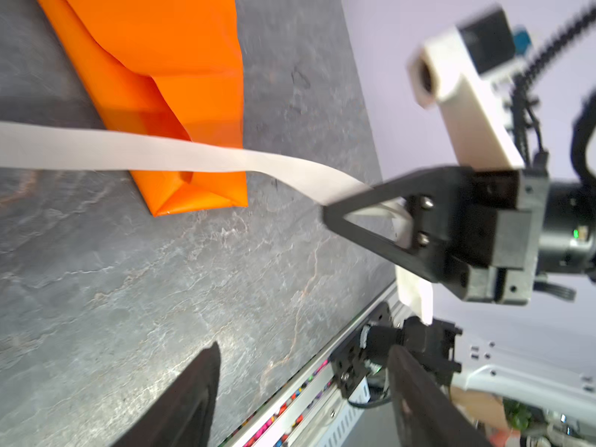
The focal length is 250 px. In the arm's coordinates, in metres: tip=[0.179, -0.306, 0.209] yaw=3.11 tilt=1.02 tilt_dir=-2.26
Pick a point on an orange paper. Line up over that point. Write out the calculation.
Orange paper: pixel (155, 53)
Going straight down, the gripper lands at: (142, 325)
Offset right in the picture ~ -0.035 m (as if seen from straight overhead; perspective puts the point's pixel right of the landing spot)
Offset up in the picture ~ 0.222 m
Picture right, in the arm's axes = (cos(yaw), sin(yaw)) = (cos(3.11), sin(3.11)) = (-1.000, 0.032)
Picture up, in the arm's axes = (-sin(yaw), cos(yaw)) = (-0.032, -1.000)
Move = offset right * picture right + offset up * picture up = -0.035 * (-1.000, 0.032) + 0.222 * (-0.032, -1.000) = (0.028, -0.223) m
Goal = tip + move = (0.179, -0.306) + (0.028, -0.223) = (0.207, -0.529) m
Distance to move = sqrt(0.028**2 + (-0.223)**2) = 0.225 m
Lined up before moving (within 0.02 m)? 0.225 >= 0.02, so no
